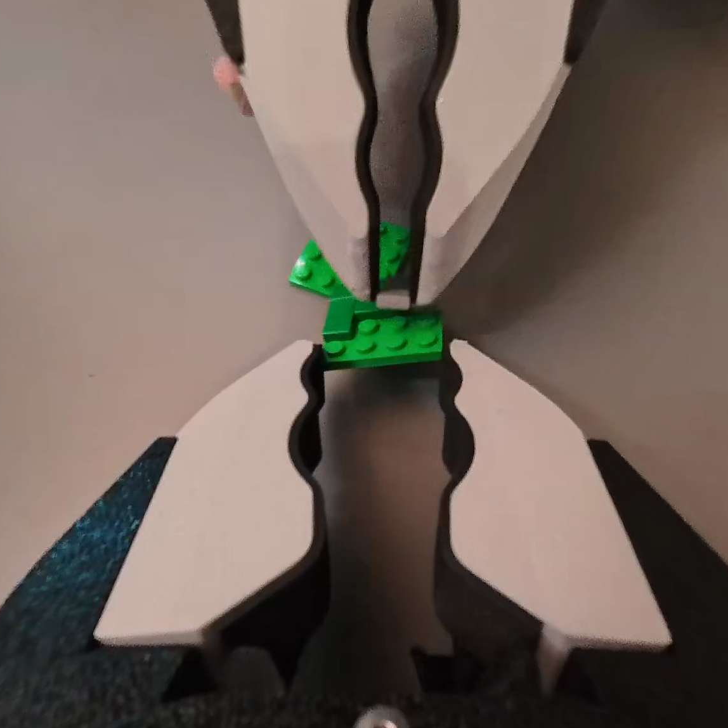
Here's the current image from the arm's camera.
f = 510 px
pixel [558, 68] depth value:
3.9 inches.
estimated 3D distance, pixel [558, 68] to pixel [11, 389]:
6.9 inches.
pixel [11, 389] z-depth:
6.5 inches.
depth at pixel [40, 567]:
2.7 inches.
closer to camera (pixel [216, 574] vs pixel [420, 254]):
Pixel [216, 574].
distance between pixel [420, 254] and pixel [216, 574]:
3.1 inches.
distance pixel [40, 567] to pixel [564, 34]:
4.9 inches.
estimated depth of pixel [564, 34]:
3.8 inches.
